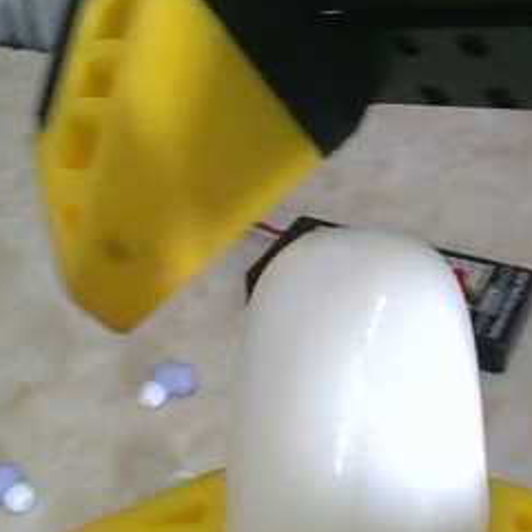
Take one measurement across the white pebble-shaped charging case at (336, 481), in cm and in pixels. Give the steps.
Physical span ≈ 1.9 cm
Opposite edges: (229, 481), (488, 481)
Span in pixels = 488 - 229 = 259 px
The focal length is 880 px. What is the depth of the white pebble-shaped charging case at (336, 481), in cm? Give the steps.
Depth = focal length · physical span / span in pixels = 880 · 1.9 / 259 = 6.5 cm
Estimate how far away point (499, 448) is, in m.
0.381
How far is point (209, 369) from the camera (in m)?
0.426
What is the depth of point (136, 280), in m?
0.149
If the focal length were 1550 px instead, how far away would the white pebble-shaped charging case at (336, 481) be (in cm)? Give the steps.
Depth = focal length · physical span / span in pixels = 1550 · 1.9 / 259 = 11.4 cm
